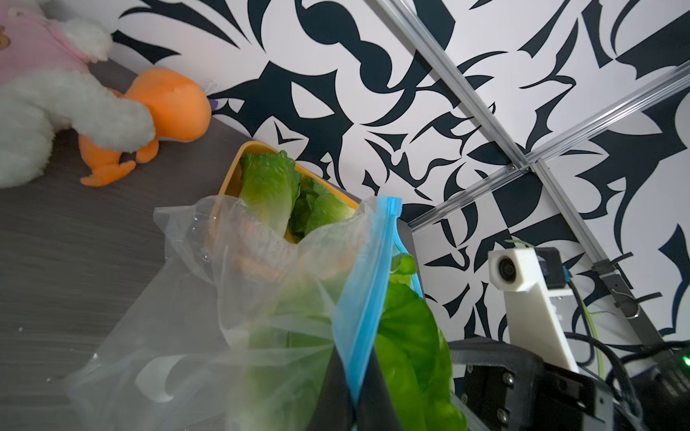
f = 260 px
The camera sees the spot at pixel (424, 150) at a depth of 28 inches.
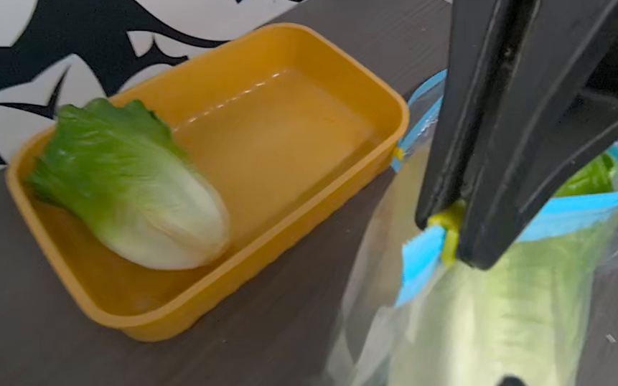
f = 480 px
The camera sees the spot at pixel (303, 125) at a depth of 24 inches.
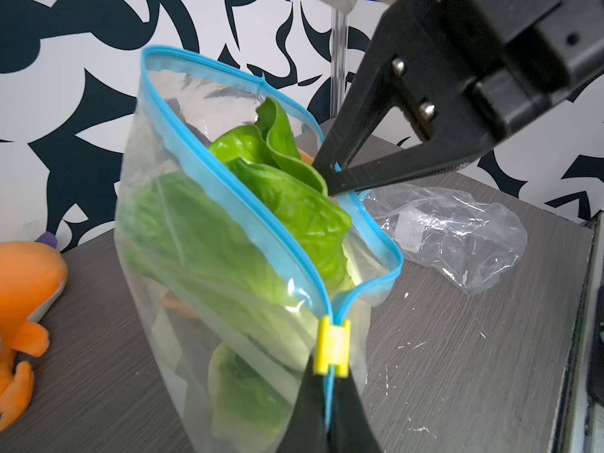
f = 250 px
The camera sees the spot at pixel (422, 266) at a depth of 17 inches.
